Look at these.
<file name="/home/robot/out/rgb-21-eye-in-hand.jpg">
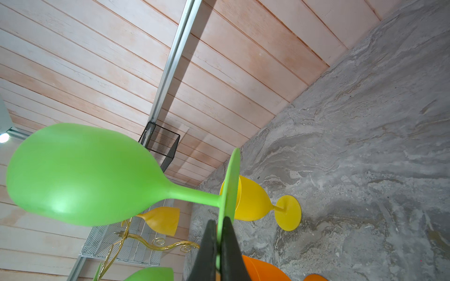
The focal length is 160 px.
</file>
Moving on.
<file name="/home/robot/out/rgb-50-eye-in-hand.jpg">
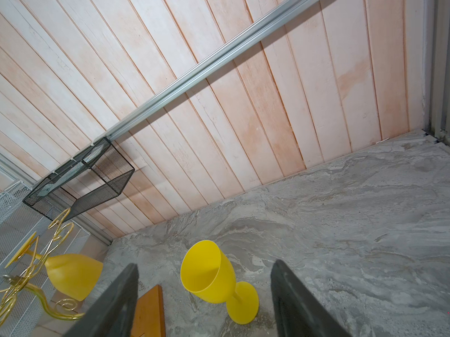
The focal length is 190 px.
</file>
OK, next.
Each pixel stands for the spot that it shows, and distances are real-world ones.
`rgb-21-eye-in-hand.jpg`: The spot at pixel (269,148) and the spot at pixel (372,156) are 0.263 meters apart.
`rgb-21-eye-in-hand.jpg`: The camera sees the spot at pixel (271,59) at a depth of 0.447 meters.
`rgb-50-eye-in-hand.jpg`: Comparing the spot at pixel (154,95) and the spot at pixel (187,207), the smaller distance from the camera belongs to the spot at pixel (154,95).
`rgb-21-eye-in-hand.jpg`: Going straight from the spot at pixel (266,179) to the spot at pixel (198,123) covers 0.338 meters.
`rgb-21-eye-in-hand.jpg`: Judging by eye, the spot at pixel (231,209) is 0.107 meters from the camera.
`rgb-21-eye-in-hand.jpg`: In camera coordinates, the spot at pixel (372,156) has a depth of 0.274 meters.
